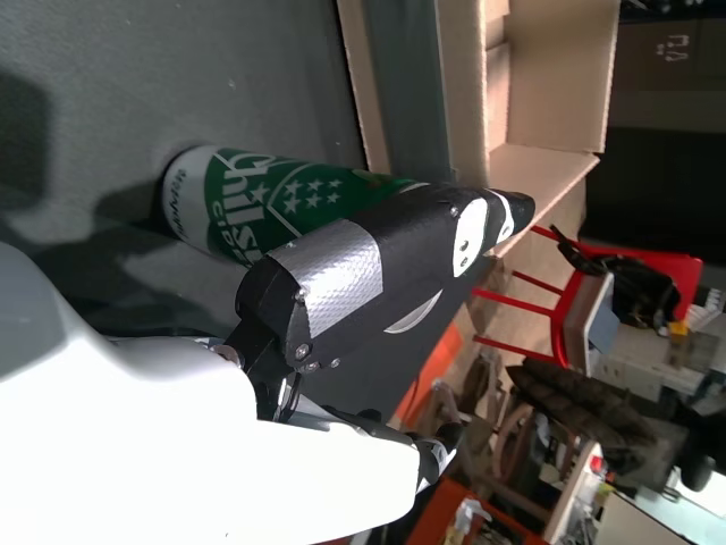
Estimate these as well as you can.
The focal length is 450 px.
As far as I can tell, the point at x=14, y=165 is 16.4 centimeters from the camera.
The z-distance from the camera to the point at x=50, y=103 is 16.7 centimeters.
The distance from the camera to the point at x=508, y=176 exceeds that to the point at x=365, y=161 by 5.9 centimeters.
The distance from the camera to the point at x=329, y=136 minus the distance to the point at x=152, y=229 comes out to 6.8 centimeters.
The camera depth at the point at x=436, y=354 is 216.2 centimeters.
